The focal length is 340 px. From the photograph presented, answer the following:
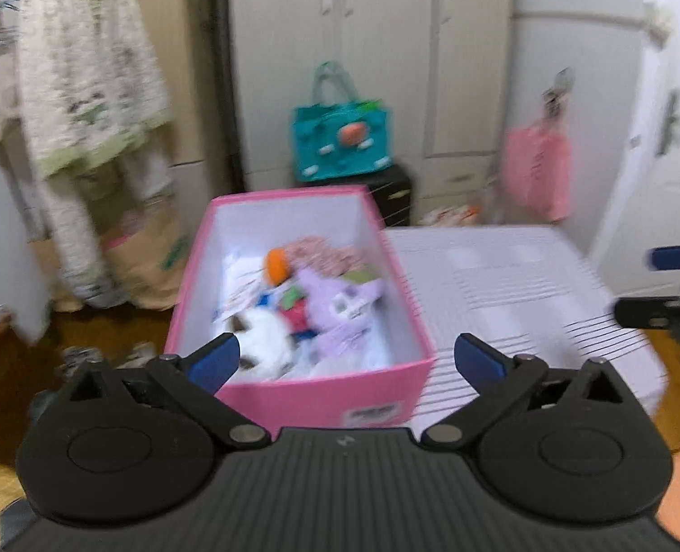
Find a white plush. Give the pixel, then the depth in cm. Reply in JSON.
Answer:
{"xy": [268, 345], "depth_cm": 30.3}

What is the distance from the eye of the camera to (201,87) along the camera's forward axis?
1035mm

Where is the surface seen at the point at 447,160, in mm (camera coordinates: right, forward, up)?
(443, 1276, 472)

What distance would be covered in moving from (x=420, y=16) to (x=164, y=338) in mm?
1530

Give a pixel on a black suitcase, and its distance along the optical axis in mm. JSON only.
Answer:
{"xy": [398, 192], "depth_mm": 1062}

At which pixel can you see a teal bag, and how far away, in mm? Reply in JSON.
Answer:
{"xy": [341, 138], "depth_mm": 913}

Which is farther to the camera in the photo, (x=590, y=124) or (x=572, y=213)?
(x=572, y=213)

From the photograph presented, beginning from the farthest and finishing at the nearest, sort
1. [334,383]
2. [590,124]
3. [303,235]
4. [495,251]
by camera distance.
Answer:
[590,124]
[495,251]
[303,235]
[334,383]

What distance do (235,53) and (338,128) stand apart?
428 mm

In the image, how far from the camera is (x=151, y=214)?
101.2 cm

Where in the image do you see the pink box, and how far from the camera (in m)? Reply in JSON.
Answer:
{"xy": [322, 396], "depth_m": 0.242}

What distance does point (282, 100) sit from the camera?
987mm

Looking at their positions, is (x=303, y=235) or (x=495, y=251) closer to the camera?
(x=303, y=235)

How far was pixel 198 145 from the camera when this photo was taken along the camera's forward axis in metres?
1.119

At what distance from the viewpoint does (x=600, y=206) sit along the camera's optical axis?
0.769 metres

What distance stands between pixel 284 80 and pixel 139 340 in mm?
1116

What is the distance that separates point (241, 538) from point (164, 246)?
3.881 feet

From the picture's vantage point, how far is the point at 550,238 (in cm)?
55.5

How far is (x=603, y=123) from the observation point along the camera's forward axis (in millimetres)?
678

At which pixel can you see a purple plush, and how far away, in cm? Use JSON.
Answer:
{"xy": [349, 309], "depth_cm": 33.5}

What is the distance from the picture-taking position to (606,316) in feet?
1.301

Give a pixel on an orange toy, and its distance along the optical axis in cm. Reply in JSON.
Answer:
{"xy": [275, 264], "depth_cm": 43.8}

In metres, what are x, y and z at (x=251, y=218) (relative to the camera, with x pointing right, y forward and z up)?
(-0.124, 0.452, 0.079)
